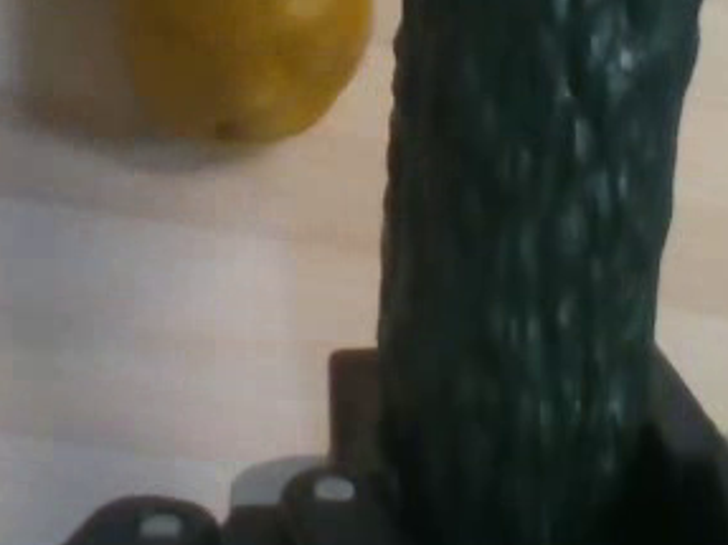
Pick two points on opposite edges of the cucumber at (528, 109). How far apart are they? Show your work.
True span ≈ 2.6 cm
Endpoints: (395, 100), (679, 121)
Span in pixels = √((679 − 395)² + (121 − 100)²) = 285 px
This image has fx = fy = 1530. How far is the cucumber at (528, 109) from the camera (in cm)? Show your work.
Depth = focal length × true span / span in pixels = 1530 × 2.6 / 285 = 14.0 cm
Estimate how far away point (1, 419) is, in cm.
31.1
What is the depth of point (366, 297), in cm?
32.7
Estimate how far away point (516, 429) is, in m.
0.142
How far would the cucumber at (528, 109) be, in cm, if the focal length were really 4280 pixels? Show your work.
Depth = focal length × true span / span in pixels = 4280 × 2.6 / 285 = 39.0 cm
